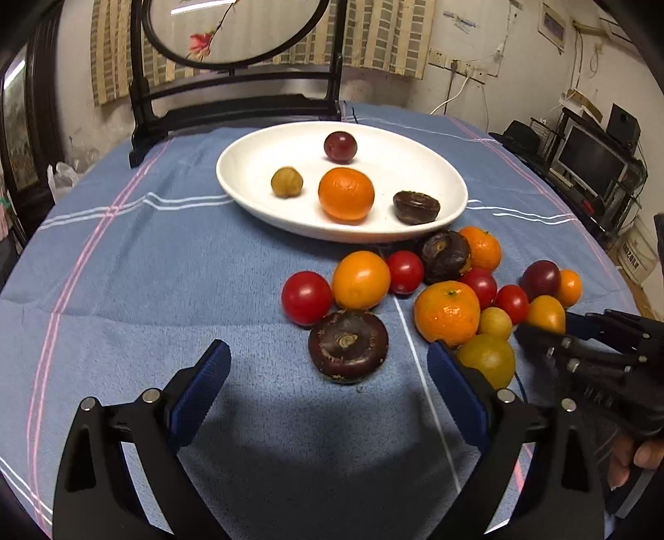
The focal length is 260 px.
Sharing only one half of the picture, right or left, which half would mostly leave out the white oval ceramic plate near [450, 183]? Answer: Left.
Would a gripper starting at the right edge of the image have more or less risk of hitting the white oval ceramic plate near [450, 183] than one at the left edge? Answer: More.
